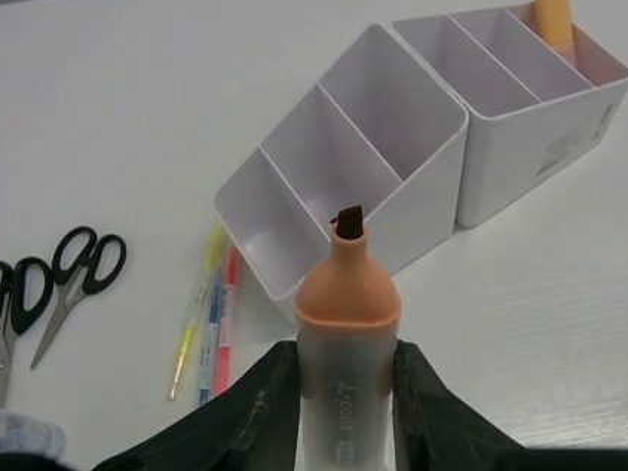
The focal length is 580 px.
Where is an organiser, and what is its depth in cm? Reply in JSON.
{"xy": [444, 115], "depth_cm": 33.1}
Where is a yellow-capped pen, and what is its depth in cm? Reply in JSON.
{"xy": [553, 8], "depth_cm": 40.4}
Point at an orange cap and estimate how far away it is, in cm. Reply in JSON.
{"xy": [349, 293], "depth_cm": 12.2}
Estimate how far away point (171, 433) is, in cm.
8.8
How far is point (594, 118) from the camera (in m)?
0.402
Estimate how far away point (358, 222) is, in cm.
11.5
